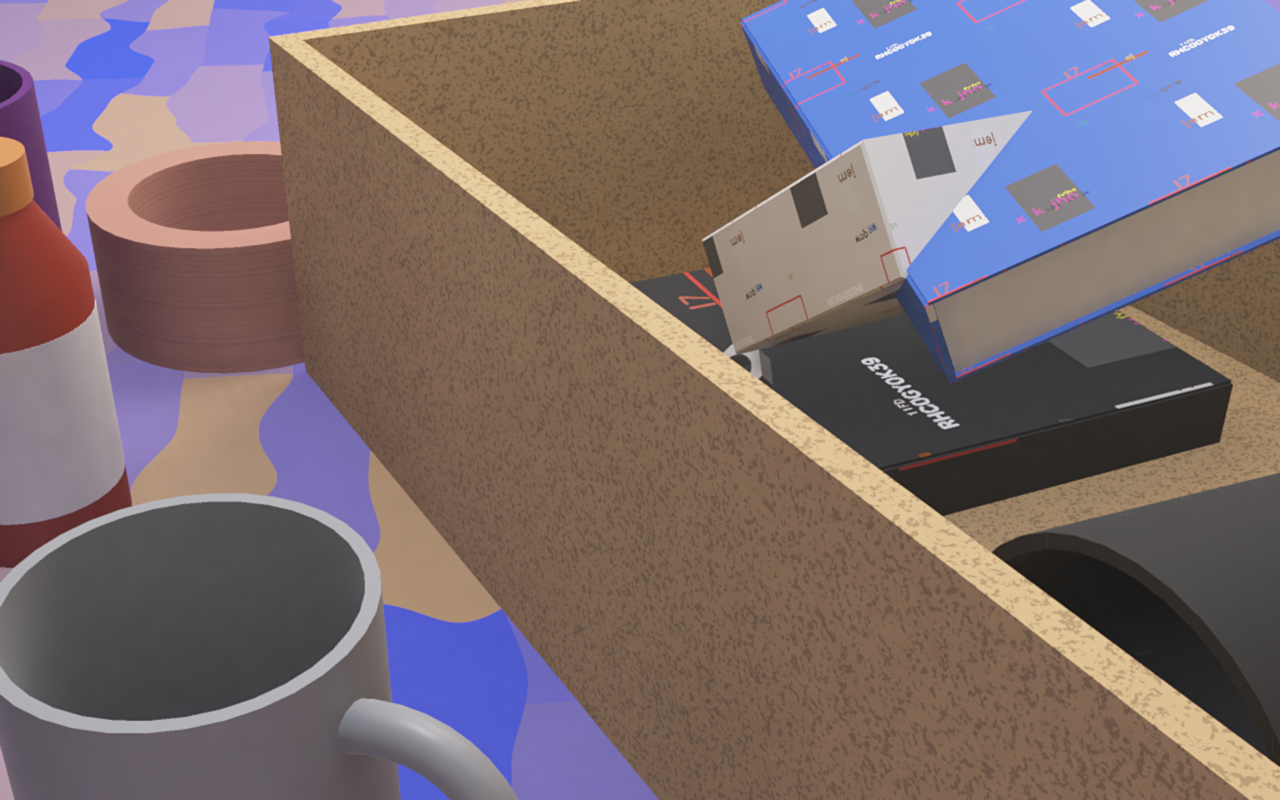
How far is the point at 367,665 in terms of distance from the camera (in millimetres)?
278

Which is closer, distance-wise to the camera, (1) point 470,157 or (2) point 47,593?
(2) point 47,593

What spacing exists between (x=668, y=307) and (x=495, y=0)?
0.505 meters

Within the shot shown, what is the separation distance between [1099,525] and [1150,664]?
6.5cm

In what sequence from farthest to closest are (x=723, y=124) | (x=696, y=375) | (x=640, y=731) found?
(x=723, y=124)
(x=640, y=731)
(x=696, y=375)

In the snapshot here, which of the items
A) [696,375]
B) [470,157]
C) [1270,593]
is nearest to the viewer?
[1270,593]

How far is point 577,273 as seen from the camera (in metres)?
0.329

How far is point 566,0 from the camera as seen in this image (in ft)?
1.710

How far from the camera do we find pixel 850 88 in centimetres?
45.3

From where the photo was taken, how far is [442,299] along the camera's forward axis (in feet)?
1.319

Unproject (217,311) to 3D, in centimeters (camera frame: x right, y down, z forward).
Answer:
(-14.6, -3.1, 52.5)

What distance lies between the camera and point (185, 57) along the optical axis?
2.815 feet

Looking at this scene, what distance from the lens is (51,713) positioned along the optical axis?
25.5 cm

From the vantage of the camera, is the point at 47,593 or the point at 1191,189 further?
the point at 1191,189

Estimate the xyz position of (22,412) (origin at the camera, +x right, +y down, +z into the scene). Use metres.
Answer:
(-0.168, 0.003, 0.413)

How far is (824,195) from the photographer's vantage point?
40.3cm

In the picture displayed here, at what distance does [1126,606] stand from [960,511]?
15.0cm

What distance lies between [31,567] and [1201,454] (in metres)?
0.359

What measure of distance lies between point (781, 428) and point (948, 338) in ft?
0.400

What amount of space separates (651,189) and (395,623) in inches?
8.75

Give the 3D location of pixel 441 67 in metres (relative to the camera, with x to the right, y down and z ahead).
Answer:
(-0.066, -0.111, 0.506)

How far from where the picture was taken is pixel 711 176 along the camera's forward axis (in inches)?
22.99

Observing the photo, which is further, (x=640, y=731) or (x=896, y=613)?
(x=640, y=731)
